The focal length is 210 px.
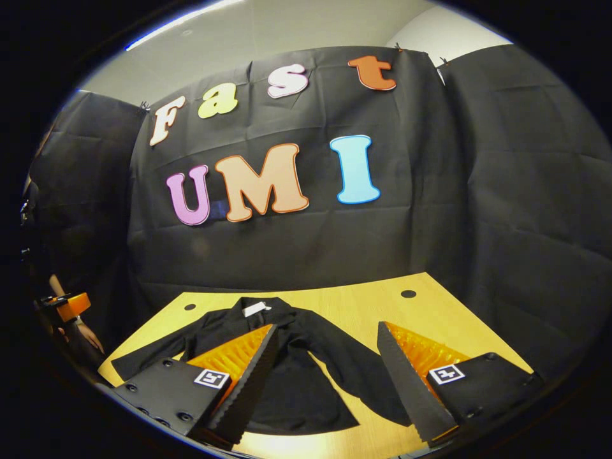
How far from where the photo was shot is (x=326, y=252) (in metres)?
0.831

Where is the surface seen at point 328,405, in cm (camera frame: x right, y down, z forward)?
(3.3, 36.0, 24.7)

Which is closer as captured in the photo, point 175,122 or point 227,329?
point 227,329

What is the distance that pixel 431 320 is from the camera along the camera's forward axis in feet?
1.452

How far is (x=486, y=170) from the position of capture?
0.657 m

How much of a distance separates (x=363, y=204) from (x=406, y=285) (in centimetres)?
38.1

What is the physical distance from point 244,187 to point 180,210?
13.69 inches

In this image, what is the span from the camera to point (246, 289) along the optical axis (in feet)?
2.961

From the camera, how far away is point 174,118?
79.2cm

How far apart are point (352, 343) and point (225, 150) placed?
0.938 meters

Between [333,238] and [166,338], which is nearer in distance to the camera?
[166,338]

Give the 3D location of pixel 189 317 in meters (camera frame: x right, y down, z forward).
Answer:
(-0.429, 0.342, 0.603)

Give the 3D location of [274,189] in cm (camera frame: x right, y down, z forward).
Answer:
(-12.7, -18.5, 83.2)

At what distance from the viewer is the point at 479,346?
0.280 metres

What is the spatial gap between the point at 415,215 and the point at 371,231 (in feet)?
0.660

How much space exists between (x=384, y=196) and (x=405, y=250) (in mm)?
268

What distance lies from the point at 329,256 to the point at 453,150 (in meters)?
0.783

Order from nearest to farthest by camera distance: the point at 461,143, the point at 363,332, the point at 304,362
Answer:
the point at 304,362
the point at 363,332
the point at 461,143

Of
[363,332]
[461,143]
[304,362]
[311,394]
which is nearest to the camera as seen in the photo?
[311,394]

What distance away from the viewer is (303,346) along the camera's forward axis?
17.32 inches

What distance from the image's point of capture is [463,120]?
2.214ft

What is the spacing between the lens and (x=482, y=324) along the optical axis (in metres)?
0.345

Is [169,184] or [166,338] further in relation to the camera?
[169,184]
